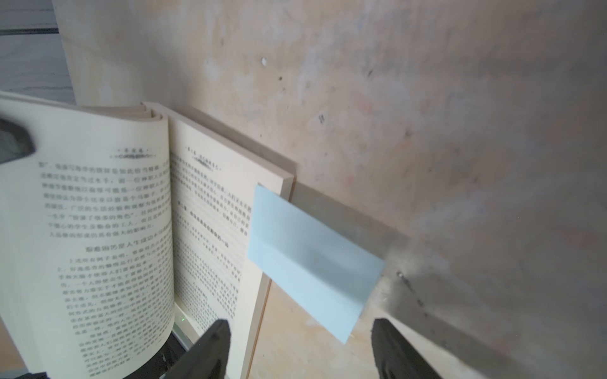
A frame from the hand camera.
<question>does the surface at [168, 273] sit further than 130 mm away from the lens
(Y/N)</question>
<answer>Y</answer>
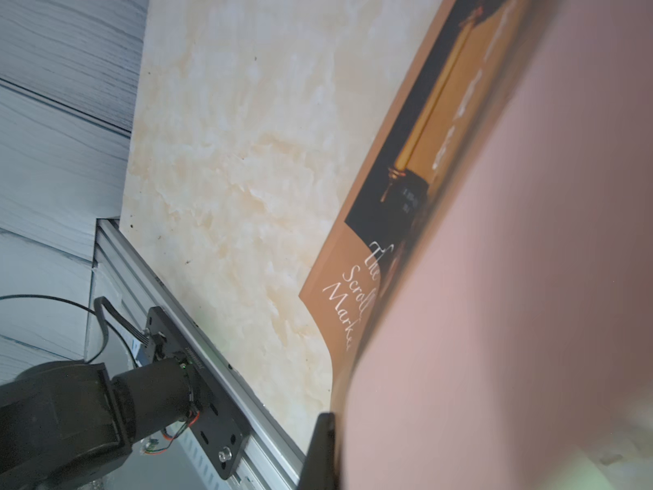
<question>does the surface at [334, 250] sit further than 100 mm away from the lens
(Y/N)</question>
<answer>Y</answer>
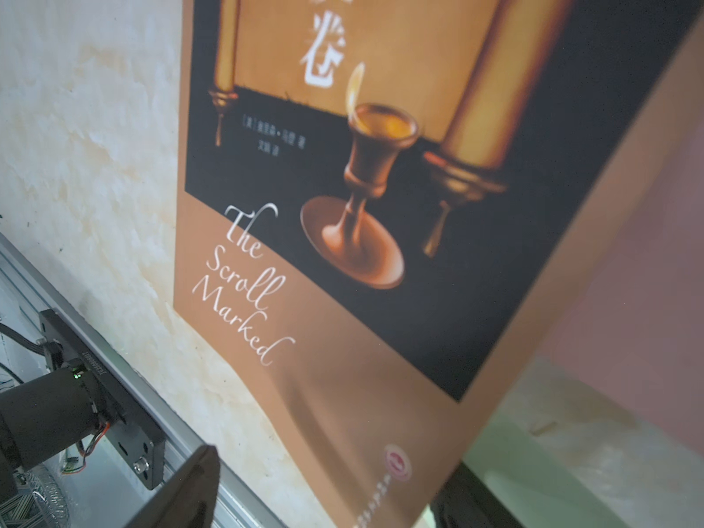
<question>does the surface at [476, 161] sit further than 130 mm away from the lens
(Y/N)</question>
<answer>N</answer>
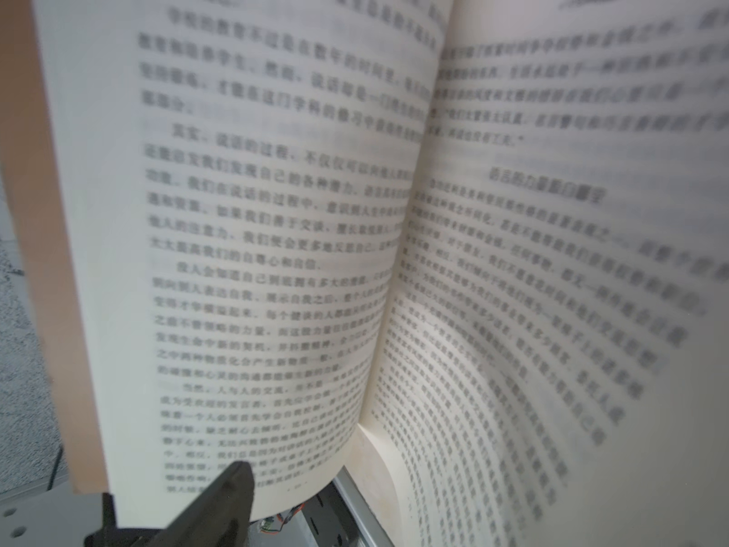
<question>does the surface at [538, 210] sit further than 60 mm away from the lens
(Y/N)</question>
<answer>Y</answer>
